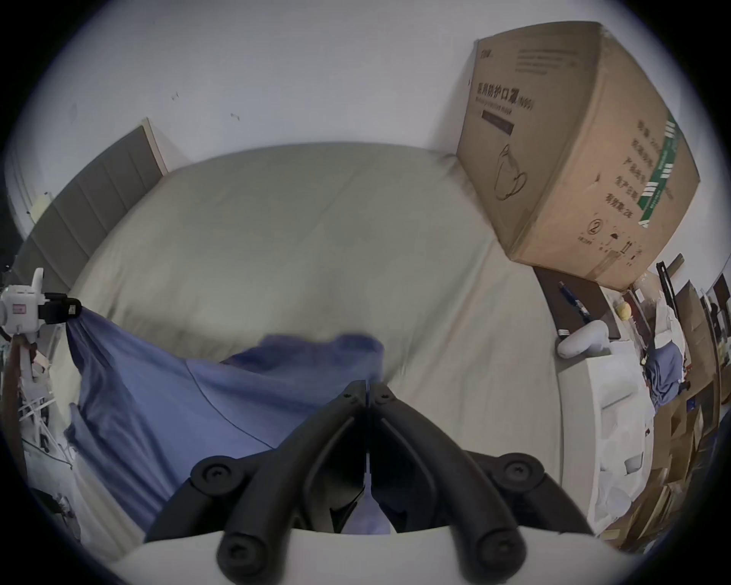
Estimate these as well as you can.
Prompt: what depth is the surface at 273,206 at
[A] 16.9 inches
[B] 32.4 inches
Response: [A] 16.9 inches

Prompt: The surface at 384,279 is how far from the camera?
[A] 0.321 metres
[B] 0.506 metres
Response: [A] 0.321 metres

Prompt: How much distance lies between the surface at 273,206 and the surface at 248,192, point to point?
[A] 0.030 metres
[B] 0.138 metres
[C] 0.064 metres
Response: [B] 0.138 metres

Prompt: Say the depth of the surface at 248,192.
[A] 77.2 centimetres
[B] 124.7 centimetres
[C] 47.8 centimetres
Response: [C] 47.8 centimetres

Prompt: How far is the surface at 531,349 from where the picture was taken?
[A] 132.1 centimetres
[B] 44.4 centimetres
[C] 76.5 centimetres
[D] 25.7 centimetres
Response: [D] 25.7 centimetres

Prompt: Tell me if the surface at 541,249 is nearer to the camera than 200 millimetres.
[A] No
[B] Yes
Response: [A] No

